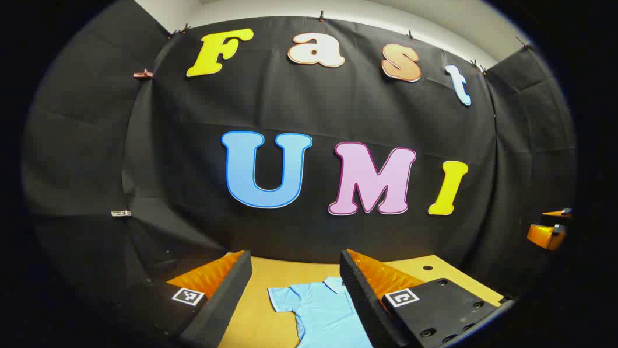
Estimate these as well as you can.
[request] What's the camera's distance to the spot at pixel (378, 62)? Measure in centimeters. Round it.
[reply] 68 cm
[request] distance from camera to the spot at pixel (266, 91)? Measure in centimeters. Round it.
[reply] 64 cm
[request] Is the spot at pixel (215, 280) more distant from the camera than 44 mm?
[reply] Yep
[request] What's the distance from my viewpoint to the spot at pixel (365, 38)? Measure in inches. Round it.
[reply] 26 in
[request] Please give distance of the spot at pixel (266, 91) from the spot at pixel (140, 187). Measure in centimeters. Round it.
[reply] 72 cm
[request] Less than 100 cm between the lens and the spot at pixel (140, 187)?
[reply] Yep
